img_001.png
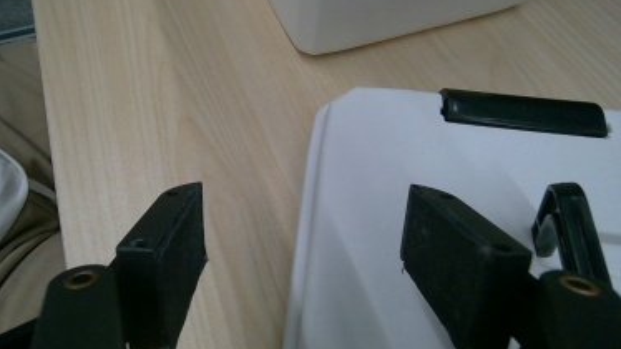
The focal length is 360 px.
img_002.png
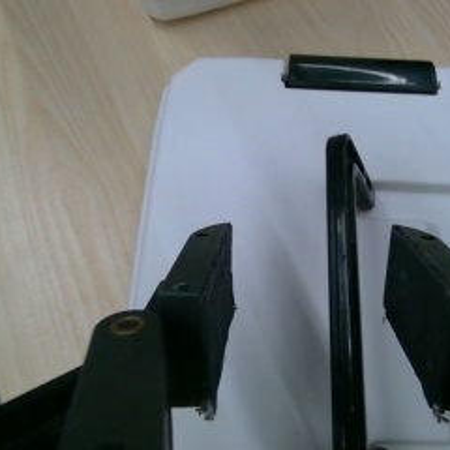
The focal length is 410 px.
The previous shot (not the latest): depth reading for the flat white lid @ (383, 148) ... 6 in
